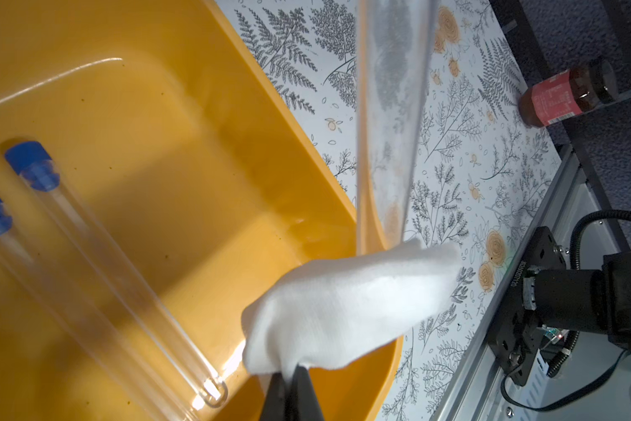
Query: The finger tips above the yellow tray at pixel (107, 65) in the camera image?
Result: No.
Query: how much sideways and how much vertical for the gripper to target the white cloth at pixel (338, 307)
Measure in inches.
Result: Right by 0.7 inches / up by 0.9 inches.
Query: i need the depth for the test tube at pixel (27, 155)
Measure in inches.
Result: 5.1 inches.
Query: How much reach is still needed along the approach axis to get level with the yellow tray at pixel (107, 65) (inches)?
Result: 4.7 inches.
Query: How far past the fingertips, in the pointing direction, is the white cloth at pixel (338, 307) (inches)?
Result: 0.3 inches.
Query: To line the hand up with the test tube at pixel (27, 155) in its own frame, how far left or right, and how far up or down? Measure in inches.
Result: Left by 4.7 inches / up by 2.1 inches.
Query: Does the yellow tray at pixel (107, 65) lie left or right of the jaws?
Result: Left.
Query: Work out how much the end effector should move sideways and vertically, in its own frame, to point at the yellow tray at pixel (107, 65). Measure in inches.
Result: Left by 4.0 inches / up by 3.5 inches.
